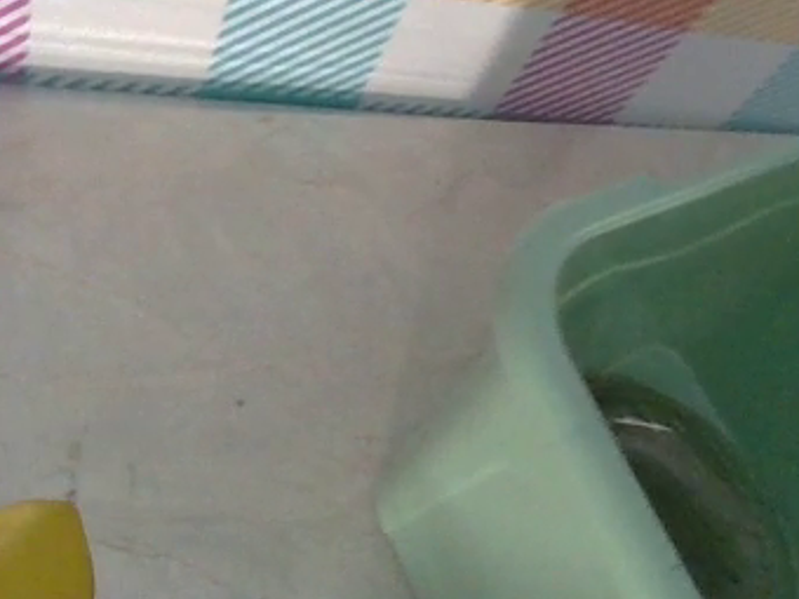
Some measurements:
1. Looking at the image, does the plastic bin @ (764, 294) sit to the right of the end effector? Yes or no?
Yes.
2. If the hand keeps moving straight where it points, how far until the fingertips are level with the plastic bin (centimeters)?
32.6 centimetres ahead.
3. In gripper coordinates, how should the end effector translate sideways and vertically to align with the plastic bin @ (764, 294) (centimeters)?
It's 16.1 centimetres right and 17.4 centimetres down.
